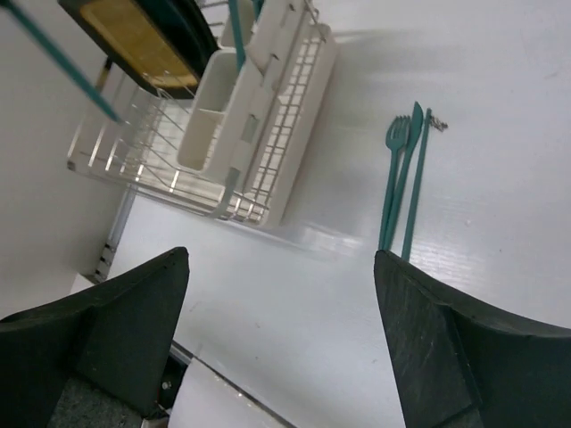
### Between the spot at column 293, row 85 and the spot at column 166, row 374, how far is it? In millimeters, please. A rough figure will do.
458 mm

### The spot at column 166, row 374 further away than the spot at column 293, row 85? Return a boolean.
True

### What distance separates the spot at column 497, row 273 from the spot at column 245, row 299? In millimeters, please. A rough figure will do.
313 mm

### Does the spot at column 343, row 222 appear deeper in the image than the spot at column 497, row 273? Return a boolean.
True

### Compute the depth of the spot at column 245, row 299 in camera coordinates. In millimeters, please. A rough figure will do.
491 mm

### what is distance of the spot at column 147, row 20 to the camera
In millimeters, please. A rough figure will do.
456 mm

